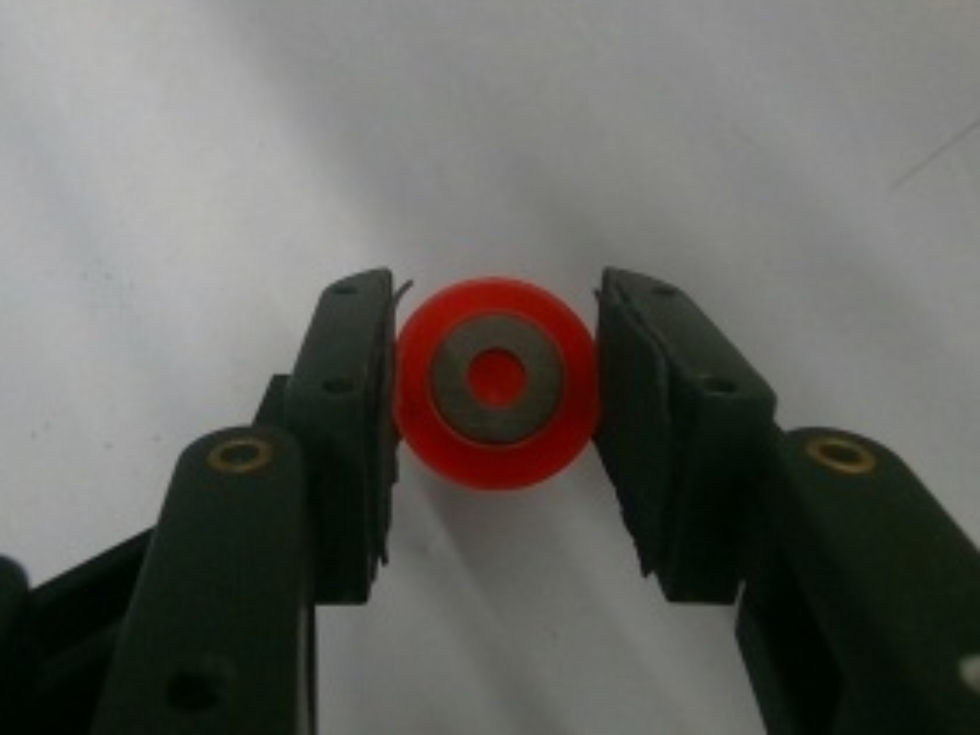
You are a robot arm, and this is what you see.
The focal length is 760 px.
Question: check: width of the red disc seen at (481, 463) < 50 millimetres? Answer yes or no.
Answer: Yes.

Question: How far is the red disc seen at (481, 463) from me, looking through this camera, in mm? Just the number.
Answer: 86

